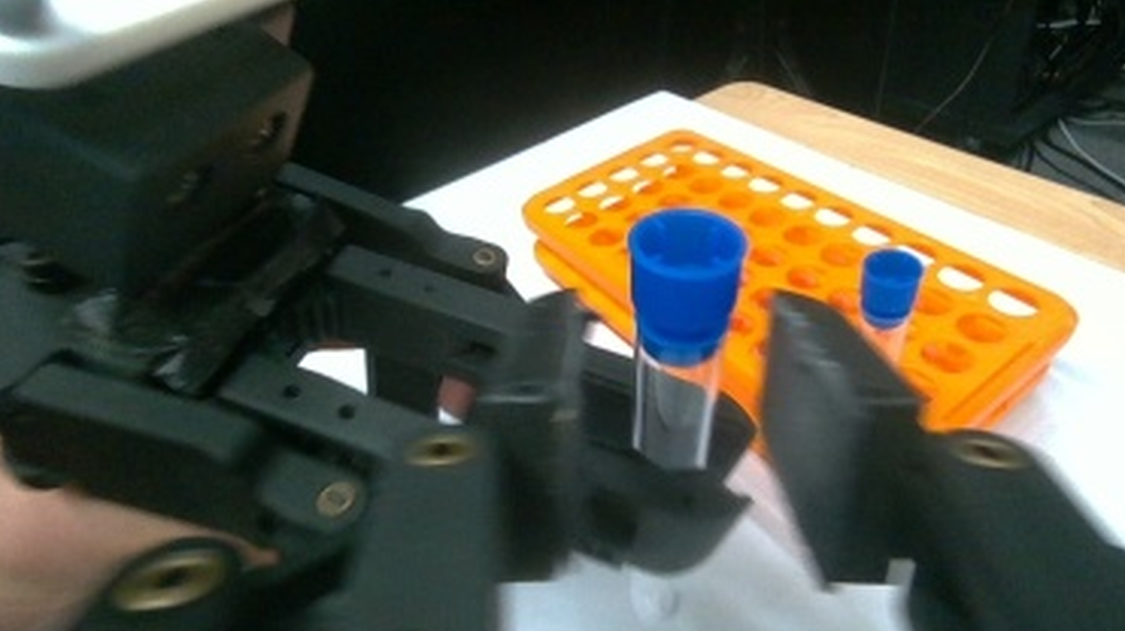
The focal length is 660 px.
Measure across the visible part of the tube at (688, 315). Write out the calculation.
True size: about 4.0 cm
Opposite edges: (688, 210), (688, 468)
Size in pixels = 468 - 210 = 258 px
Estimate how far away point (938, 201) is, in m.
0.399
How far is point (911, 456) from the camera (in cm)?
9.4
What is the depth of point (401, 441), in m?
0.090
